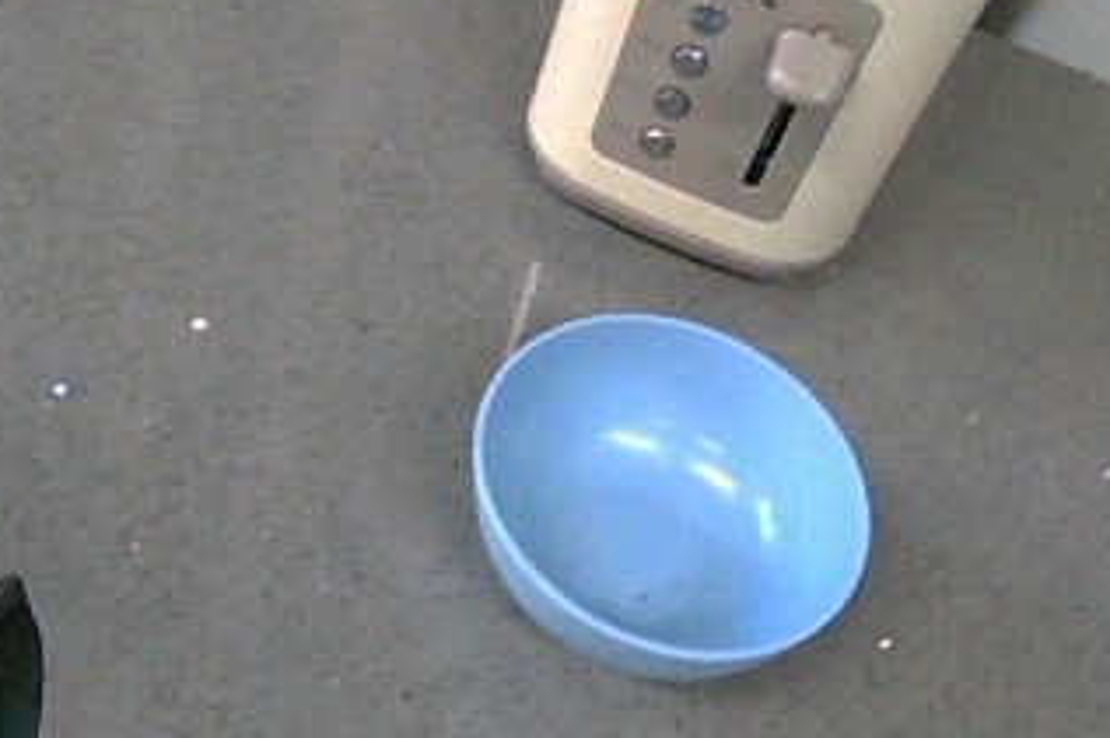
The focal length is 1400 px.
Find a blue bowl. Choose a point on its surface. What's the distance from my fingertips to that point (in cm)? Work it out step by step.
Where the fingertips would meet: pixel (600, 632), depth ~ 10.2 cm
Blue bowl: pixel (670, 491), depth ~ 51.0 cm
Ahead = object depth - fingertip depth = 51.0 - 10.2 = 40.8 cm
Right of the fingertips ~ 6.1 cm
Down from the fingertips ~ 3.4 cm
Straight-line distance = sqrt(ahead**2 + right**2 + down**2) = sqrt(40.8**2 + 6.1**2 + 3.4**2) = 41.4 cm
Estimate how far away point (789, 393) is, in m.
0.493
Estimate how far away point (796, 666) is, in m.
0.484
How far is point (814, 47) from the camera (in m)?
0.491
